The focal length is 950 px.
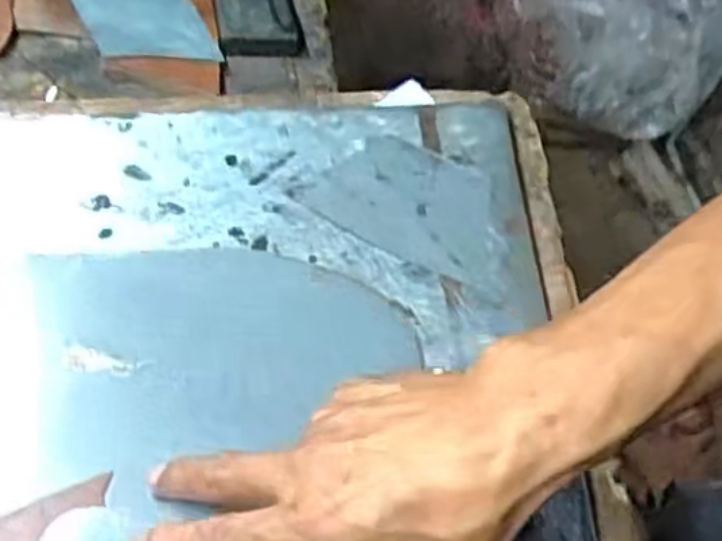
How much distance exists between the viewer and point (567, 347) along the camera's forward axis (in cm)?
35.0

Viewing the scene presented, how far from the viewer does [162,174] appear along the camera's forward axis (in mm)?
532

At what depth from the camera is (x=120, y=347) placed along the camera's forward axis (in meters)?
0.466

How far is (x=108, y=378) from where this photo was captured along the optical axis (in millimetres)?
458

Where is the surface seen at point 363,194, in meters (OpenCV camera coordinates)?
(0.001, -0.042, 0.529)

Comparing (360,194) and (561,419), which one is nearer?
(561,419)

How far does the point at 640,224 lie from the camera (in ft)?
6.273

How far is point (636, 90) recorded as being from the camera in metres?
1.710

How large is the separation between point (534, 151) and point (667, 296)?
0.229 metres

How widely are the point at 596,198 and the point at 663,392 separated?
159.0cm

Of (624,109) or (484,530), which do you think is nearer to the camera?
(484,530)

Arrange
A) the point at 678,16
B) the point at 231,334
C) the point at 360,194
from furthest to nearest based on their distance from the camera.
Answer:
the point at 678,16 > the point at 360,194 > the point at 231,334

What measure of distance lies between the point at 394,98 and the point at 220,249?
0.148 meters

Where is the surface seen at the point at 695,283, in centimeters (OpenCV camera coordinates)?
(12.2, 0.5, 35.2)

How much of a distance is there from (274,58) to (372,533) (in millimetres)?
377

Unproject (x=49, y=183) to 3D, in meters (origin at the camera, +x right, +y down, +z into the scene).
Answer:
(-0.171, -0.048, 0.519)

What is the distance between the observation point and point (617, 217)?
74.90 inches

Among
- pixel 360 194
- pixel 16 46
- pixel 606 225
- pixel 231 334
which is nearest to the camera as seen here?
pixel 231 334

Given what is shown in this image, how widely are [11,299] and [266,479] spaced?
18.9 centimetres

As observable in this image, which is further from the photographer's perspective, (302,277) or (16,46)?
(16,46)

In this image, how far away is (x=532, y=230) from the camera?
52.7cm

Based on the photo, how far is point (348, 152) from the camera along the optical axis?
0.548 m

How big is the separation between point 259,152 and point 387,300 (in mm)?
121
